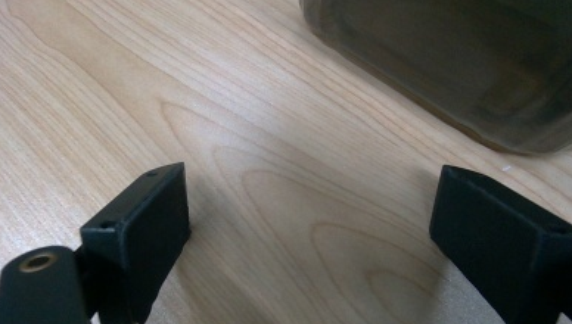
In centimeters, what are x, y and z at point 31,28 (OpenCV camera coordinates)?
(-11.7, -6.2, 14.5)

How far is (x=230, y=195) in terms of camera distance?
0.351 feet

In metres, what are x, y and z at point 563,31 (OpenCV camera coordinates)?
(0.067, -0.032, 0.080)

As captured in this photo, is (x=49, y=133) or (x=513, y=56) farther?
(x=49, y=133)

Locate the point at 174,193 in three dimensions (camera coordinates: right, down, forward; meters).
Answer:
(-0.028, 0.008, 0.079)

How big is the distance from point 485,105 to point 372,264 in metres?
0.065

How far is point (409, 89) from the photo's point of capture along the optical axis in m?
0.127

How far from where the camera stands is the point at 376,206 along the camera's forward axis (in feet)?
0.346

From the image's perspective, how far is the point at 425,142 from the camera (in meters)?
0.118

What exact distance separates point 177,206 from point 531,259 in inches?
3.04

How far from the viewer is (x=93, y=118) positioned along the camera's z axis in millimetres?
121

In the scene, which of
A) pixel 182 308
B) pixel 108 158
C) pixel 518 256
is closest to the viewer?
pixel 518 256

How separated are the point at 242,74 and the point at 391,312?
0.335 feet

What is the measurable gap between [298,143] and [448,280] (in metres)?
0.064

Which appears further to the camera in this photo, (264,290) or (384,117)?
(384,117)

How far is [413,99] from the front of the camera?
0.128 meters

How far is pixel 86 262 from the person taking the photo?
0.060 m

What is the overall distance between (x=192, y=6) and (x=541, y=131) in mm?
151

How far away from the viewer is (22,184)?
0.107 m

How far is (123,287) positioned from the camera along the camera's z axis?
0.198 feet

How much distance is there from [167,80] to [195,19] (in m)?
0.038

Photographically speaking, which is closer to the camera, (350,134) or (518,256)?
(518,256)

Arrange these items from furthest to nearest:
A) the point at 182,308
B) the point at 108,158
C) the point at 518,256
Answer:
the point at 108,158 > the point at 182,308 > the point at 518,256
